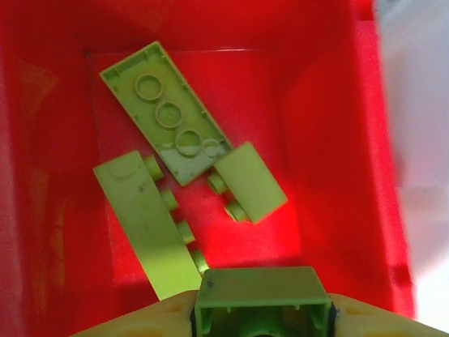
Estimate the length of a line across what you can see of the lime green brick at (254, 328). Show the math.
True size ≈ 3.1 cm
Opposite edges: (196, 328), (328, 328)
Size in pixels = 328 − 196 = 132 px
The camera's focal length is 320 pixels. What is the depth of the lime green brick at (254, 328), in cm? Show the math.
Depth = focal length × true size / size in pixels = 320 × 3.1 / 132 = 7.5 cm
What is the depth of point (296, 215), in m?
0.172
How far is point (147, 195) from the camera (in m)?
0.129
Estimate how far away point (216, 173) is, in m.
0.141
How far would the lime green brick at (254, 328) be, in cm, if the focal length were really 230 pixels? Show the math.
Depth = focal length × true size / size in pixels = 230 × 3.1 / 132 = 5.4 cm
